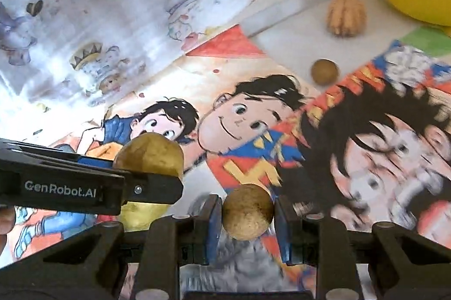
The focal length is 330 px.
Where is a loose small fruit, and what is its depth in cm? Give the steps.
Location: (325, 69)
Edges: (310, 73), (340, 73)
Apparent span = 340 − 310 = 30 px
Actual span ≈ 3.1 cm
Depth = focal length × actual span ÷ apparent span = 330 × 3.1 ÷ 30 = 34.1 cm
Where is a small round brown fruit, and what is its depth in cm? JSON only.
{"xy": [247, 210], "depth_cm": 12.7}
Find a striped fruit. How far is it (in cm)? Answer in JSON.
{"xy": [346, 14], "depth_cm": 34.8}
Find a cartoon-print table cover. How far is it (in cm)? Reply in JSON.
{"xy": [439, 174], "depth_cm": 23.3}
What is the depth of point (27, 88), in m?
0.263
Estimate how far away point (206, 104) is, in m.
0.351
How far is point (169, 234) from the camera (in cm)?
8.4
